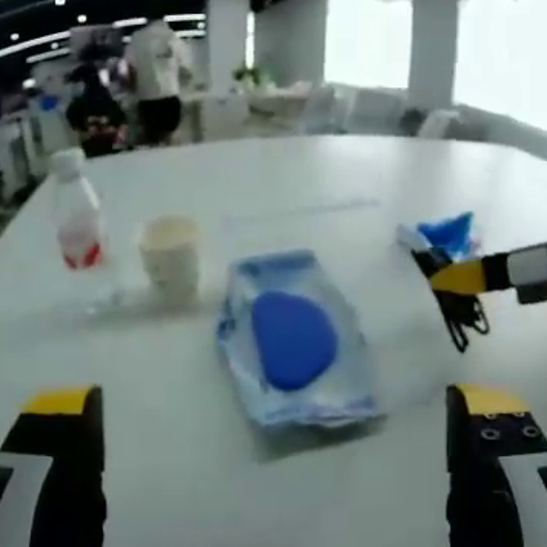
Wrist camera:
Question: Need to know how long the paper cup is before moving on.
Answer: 3.6 in

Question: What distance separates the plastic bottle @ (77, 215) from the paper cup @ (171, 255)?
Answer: 3.9 in

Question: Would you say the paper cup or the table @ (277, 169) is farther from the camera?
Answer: the table

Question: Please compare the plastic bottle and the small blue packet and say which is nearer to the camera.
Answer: the plastic bottle

